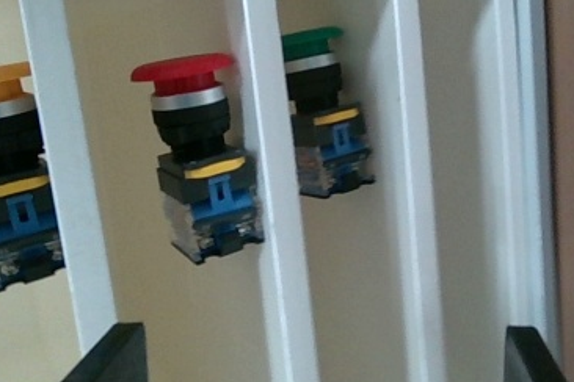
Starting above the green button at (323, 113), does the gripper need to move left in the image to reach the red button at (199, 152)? yes
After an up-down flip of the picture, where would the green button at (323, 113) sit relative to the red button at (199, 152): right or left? right
